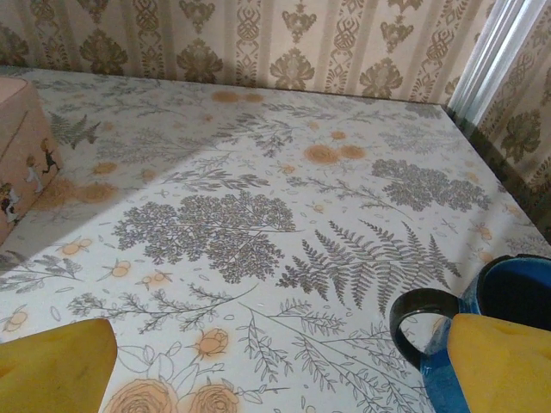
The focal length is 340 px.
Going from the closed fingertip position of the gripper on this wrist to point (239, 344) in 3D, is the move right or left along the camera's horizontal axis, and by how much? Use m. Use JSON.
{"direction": "left", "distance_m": 0.025}

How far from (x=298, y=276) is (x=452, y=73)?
1.413 feet

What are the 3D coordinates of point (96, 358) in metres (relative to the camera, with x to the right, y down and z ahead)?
(-0.046, 0.039, 0.086)

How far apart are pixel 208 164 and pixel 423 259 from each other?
0.752ft

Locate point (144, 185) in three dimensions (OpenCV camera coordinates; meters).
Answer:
(-0.129, -0.020, 0.325)

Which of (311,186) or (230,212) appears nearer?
(230,212)

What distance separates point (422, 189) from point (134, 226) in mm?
290

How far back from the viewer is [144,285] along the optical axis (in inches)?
9.65

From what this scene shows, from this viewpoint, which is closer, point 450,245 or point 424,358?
point 424,358

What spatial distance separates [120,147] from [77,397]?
332 millimetres

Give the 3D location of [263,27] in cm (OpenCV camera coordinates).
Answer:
(-2.0, -24.6, 45.9)

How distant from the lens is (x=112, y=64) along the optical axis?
49.7cm

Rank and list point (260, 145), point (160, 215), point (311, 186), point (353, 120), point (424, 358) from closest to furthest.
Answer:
1. point (424, 358)
2. point (160, 215)
3. point (311, 186)
4. point (260, 145)
5. point (353, 120)

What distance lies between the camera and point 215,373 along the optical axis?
7.99 inches

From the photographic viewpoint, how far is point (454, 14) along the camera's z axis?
44.6 centimetres

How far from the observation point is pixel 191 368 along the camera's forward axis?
204mm

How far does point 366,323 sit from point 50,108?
0.43m

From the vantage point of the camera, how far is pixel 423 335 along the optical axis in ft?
0.75

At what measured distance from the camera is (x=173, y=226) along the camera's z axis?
290 mm

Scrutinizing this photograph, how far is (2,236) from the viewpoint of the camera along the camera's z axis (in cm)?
25.7

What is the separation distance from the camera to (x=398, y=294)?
25.6 centimetres

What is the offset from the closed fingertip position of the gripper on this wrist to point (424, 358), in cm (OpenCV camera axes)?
(8.7, 5.6, 10.6)

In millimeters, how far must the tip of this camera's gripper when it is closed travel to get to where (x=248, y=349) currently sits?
135

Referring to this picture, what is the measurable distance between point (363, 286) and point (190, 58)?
1.348 ft

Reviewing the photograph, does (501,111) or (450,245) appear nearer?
(450,245)

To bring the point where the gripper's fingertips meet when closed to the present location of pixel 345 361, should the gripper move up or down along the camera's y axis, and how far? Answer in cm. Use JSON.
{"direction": "down", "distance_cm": 6.4}

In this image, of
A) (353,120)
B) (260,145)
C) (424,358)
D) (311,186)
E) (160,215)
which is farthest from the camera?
(353,120)
